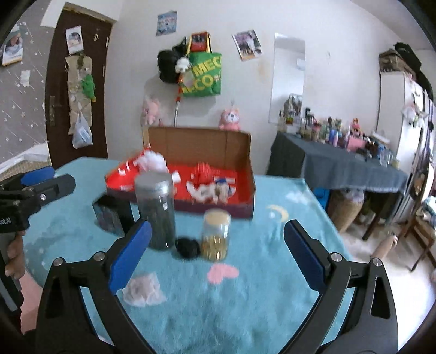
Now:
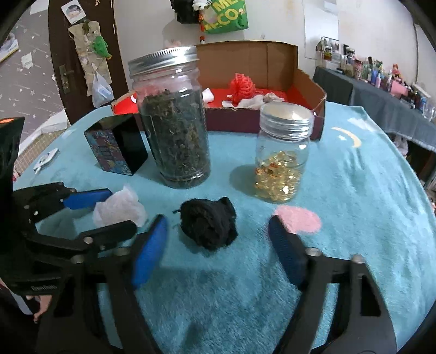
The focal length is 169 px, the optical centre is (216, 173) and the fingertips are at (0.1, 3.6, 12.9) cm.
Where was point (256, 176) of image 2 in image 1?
[201, 246]
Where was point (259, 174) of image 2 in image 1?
[203, 246]
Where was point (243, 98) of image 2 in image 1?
[201, 183]
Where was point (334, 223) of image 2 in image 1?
[247, 273]
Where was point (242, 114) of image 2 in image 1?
[198, 205]
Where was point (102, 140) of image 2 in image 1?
[107, 214]
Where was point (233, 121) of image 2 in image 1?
[192, 208]
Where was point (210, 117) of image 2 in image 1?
[177, 204]
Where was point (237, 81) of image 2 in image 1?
[198, 172]
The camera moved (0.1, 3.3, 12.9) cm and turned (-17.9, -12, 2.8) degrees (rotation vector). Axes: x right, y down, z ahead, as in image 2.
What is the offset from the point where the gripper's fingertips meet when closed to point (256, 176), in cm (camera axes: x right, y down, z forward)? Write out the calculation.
Match in image 1: (201, 246)
Lens distortion: too large to triangulate
Estimated depth ~ 14.6 cm
Right of the camera = (x - centre x) * depth / focal length = (256 - 216) * 14.6 / 169 = 3.5 cm
Down from the camera = (y - centre y) * depth / focal length = (176 - 173) * 14.6 / 169 = 0.3 cm
From the fingertips = (right, down, depth) - fingertips = (3.5, 0.3, 14.6) - (0.1, 3.6, 12.9) = (3.4, -3.3, 1.7) cm
Is that point where the fingertips would close? no
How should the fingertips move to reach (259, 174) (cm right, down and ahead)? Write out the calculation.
Match in image 1: (203, 246)
Lens distortion: too large to triangulate
Estimated depth ~ 13.8 cm
Right of the camera = (x - centre x) * depth / focal length = (259 - 216) * 13.8 / 169 = 3.5 cm
Down from the camera = (y - centre y) * depth / focal length = (174 - 173) * 13.8 / 169 = 0.1 cm
From the fingertips = (right, down, depth) - fingertips = (3.5, 0.1, 13.8) - (0.1, 3.6, 12.9) = (3.4, -3.5, 0.9) cm
Is that point where the fingertips would close? no
